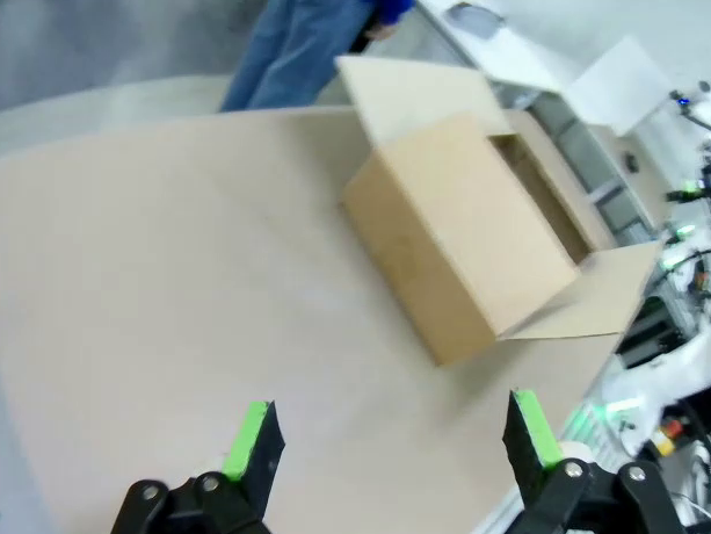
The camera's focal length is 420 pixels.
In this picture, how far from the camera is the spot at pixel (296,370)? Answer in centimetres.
40.6 centimetres

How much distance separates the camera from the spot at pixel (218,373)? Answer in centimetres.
36.8 centimetres

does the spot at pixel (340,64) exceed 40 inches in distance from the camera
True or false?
false

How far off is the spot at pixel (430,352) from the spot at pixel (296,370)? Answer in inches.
6.9 inches

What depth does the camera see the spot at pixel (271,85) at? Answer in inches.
50.4 inches

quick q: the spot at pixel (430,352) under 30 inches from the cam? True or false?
true

